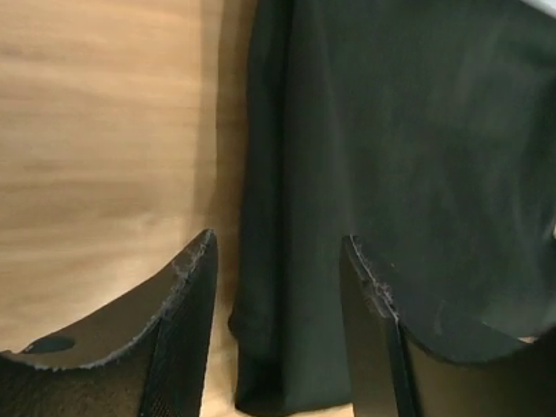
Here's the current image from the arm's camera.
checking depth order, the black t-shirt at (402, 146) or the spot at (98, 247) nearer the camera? The spot at (98, 247) sits closer.
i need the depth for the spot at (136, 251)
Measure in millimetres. It's 175 millimetres away.
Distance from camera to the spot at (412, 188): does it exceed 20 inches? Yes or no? no
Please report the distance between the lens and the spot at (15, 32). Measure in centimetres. 14.9 centimetres or so.
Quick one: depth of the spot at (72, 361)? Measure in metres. Roughly 0.067 metres from the viewpoint.
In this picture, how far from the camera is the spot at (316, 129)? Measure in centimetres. 19.3 centimetres.
